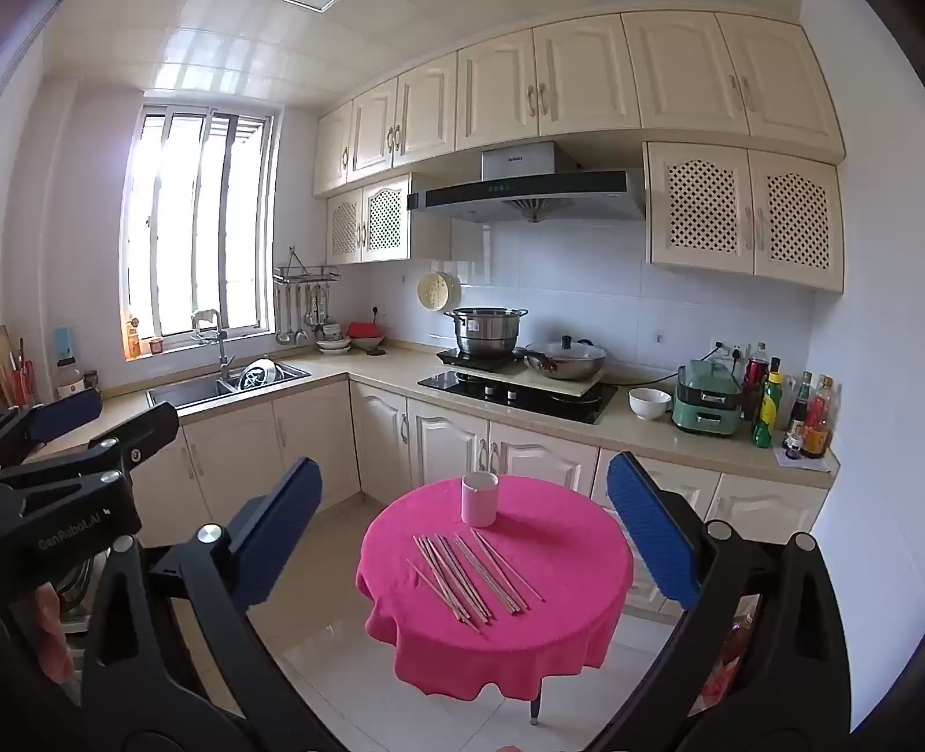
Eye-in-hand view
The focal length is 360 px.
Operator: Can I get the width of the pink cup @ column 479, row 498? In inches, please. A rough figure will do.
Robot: I'd put it at 3 inches.
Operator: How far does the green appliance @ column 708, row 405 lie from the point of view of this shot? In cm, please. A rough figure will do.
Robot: I'd say 90 centimeters.
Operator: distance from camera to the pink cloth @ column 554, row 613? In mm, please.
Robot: The pink cloth @ column 554, row 613 sits about 492 millimeters away.
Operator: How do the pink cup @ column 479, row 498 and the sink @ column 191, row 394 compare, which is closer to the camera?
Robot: The pink cup is closer to the camera.
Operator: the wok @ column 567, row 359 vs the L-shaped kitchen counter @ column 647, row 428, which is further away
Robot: Probably the wok.
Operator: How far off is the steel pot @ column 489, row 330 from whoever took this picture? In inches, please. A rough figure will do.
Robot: That's 57 inches.
